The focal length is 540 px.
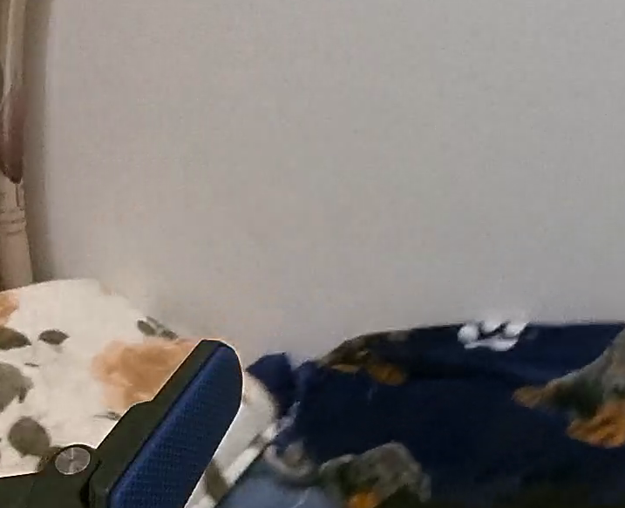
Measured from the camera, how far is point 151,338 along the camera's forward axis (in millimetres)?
686

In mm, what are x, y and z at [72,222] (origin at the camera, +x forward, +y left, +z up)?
(817, 399, 38)

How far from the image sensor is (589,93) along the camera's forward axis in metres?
0.502

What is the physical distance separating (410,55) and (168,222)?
0.402 metres

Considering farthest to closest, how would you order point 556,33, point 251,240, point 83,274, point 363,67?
point 83,274 → point 251,240 → point 363,67 → point 556,33

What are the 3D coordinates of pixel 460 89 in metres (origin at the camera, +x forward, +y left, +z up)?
(0.555, -0.160, 0.182)

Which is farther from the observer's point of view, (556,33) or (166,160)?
(166,160)

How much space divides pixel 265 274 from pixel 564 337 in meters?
0.380

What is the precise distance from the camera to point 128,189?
0.756m

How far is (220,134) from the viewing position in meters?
0.678

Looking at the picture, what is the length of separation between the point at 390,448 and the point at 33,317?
45.4cm

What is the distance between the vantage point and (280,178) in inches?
26.09

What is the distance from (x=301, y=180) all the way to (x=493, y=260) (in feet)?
0.822

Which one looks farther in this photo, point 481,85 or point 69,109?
point 69,109

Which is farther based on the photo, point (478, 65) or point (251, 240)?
point (251, 240)

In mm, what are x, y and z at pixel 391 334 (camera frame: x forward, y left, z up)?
(641, -93, -97)

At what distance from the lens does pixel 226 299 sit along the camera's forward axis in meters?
0.738

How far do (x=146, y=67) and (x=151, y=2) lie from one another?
3.60 inches

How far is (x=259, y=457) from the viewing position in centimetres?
60.6

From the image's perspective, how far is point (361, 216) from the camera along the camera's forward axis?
2.088ft

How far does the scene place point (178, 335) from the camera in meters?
0.787

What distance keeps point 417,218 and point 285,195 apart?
0.167 metres

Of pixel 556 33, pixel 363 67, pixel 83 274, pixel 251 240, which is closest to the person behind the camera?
pixel 556 33
